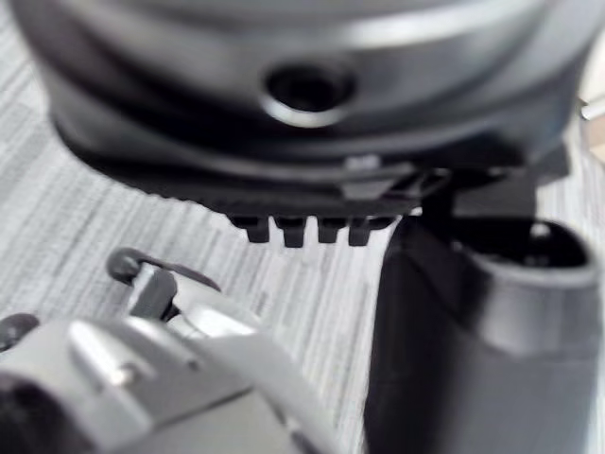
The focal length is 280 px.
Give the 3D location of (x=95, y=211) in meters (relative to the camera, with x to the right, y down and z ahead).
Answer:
(-0.377, -0.058, 0.487)

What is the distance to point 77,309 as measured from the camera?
46.1cm

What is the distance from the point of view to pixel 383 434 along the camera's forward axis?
0.066 m

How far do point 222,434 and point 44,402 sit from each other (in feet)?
0.187

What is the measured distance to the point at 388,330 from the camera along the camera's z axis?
0.067m

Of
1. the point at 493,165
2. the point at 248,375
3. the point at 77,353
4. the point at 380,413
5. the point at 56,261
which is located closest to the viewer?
the point at 493,165

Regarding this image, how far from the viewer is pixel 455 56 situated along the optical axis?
0.120 feet

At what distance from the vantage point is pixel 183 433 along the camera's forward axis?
0.091m

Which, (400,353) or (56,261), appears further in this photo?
(56,261)

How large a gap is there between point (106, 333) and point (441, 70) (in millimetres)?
130

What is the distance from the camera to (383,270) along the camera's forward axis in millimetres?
71

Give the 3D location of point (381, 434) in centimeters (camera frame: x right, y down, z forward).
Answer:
(1.6, 4.5, 6.7)

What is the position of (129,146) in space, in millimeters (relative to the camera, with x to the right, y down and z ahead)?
(-33, -17, 50)

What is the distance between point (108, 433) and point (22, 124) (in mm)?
633

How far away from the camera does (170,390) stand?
10.0cm

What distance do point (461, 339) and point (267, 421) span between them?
12.0cm

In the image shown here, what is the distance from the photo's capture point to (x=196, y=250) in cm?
53.7

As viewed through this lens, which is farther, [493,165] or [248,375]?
[248,375]

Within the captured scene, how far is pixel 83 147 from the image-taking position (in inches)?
2.48

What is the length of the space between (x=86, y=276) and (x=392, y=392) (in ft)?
1.869

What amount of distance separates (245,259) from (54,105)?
52.1 cm

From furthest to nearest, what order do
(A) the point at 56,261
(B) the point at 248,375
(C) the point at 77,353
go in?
(A) the point at 56,261
(B) the point at 248,375
(C) the point at 77,353
